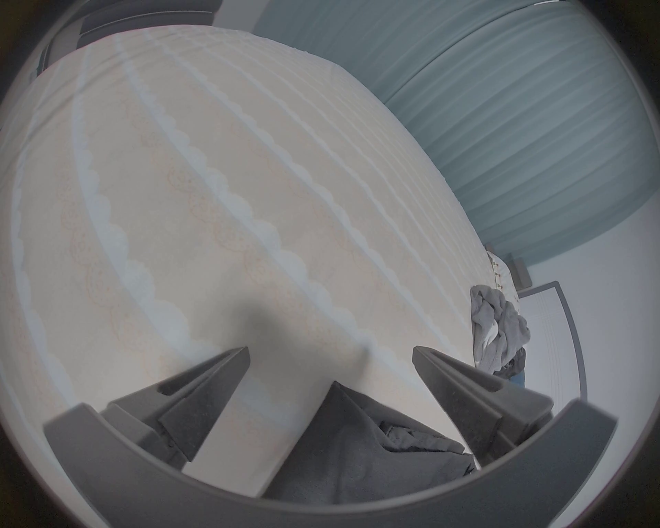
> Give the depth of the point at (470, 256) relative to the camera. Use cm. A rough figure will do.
50 cm.
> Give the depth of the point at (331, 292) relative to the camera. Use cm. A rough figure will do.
13 cm.
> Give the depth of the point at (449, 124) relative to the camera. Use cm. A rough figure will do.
81 cm.
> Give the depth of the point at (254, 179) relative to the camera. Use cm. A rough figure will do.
13 cm.
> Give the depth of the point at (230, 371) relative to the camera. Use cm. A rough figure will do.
7 cm.
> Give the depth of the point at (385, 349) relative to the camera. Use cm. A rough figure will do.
15 cm.
